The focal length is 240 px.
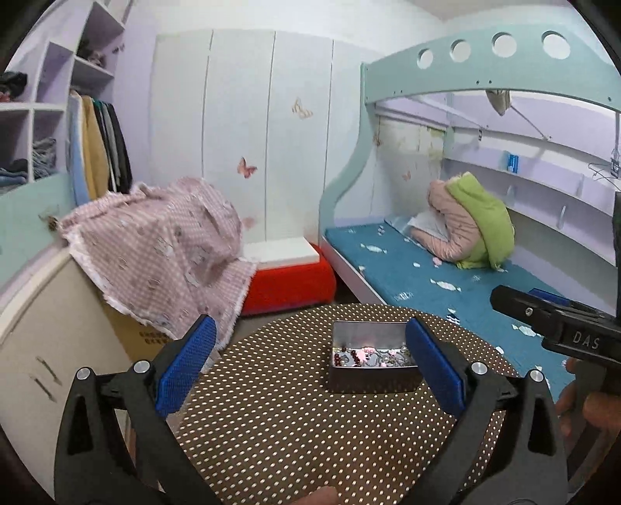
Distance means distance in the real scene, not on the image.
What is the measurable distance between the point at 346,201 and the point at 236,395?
1526 millimetres

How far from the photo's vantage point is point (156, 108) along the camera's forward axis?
1.003 metres

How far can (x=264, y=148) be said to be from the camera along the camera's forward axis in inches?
53.34

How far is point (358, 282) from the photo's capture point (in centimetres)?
120.8

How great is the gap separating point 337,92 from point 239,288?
1.362 metres

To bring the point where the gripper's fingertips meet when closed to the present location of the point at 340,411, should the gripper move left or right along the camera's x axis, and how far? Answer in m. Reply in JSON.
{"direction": "right", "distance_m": 0.041}

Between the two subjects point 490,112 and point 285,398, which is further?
point 490,112

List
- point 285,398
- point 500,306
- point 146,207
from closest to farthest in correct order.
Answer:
point 500,306 → point 285,398 → point 146,207

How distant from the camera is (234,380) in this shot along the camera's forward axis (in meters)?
0.313

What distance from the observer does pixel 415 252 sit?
1.396 m

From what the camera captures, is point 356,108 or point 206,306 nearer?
point 206,306

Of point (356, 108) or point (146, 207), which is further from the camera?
point (356, 108)

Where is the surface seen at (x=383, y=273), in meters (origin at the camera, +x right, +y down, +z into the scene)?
(0.371, 0.117, 1.171)

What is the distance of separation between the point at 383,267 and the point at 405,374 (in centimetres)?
98.6

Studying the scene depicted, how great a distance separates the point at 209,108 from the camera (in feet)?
3.723

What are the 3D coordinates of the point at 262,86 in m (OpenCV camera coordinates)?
(-0.294, -0.993, 1.175)

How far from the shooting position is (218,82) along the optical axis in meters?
1.079

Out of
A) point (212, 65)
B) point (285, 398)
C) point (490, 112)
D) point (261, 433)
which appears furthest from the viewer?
point (490, 112)

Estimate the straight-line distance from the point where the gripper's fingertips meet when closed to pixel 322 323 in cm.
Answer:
33.7

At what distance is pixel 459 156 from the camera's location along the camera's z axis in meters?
1.608

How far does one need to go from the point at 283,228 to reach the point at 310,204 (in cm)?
24.7

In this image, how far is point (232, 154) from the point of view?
4.279ft

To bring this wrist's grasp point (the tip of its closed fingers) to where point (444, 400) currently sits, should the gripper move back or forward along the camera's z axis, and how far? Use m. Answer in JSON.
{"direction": "back", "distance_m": 0.065}

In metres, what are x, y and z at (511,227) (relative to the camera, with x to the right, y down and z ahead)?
(1.261, -0.140, 1.098)

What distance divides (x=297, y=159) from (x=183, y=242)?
3.120 feet

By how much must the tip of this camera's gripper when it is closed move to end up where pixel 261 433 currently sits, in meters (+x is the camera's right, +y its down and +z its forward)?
(-0.064, 0.204, 0.108)

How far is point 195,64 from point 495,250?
2101mm
